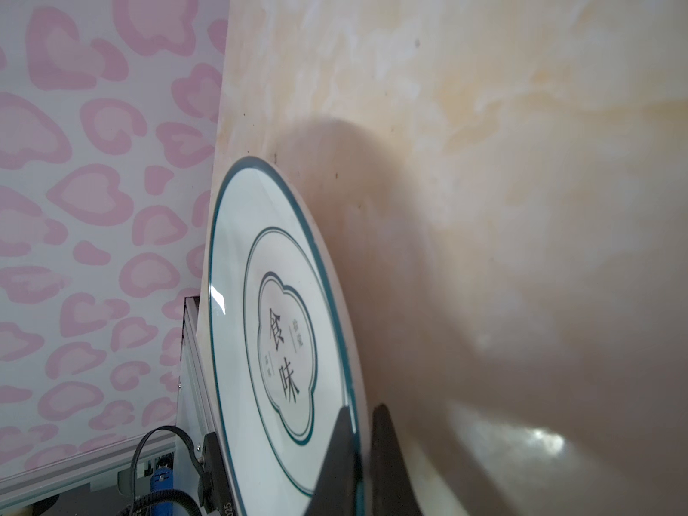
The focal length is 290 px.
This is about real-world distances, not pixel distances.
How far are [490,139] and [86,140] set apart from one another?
431mm

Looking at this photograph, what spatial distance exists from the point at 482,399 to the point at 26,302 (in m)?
0.529

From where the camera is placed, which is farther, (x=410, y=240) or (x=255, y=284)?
(x=255, y=284)

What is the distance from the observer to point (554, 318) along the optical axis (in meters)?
0.064

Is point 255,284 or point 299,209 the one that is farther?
point 255,284

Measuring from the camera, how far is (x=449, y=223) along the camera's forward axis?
8.7cm

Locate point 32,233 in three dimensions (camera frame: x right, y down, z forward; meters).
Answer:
(-0.358, -0.027, 0.355)

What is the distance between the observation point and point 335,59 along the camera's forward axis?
0.136 meters

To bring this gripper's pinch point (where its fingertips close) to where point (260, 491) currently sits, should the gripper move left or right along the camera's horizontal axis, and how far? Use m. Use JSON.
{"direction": "left", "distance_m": 0.055}

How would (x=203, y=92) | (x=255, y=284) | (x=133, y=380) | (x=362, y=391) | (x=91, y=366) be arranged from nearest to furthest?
1. (x=362, y=391)
2. (x=255, y=284)
3. (x=203, y=92)
4. (x=91, y=366)
5. (x=133, y=380)

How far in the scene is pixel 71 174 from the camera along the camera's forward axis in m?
0.349

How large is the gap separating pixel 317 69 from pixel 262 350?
0.512ft

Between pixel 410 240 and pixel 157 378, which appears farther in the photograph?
pixel 157 378

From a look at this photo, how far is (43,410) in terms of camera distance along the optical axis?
453 mm

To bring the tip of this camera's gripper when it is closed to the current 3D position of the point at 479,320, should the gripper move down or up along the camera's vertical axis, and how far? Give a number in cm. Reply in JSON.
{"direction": "up", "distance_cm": 3.4}

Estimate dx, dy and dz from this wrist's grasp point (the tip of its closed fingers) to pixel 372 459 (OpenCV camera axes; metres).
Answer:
(0.002, -0.005, -0.025)

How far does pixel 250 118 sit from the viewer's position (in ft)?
0.764

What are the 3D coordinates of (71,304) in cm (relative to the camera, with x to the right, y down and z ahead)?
(-36.4, 5.9, 40.8)

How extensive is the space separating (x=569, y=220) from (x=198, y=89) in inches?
16.73

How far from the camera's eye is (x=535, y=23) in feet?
0.220

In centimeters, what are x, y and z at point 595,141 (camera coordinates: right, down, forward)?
(5.3, -2.3, 5.8)

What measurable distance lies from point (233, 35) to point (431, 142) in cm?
26.5

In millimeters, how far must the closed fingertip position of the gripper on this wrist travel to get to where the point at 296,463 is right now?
82

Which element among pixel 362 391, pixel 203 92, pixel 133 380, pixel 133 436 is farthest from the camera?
pixel 133 436

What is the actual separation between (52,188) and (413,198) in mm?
434

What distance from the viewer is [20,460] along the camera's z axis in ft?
1.533

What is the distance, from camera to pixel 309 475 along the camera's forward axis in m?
0.141
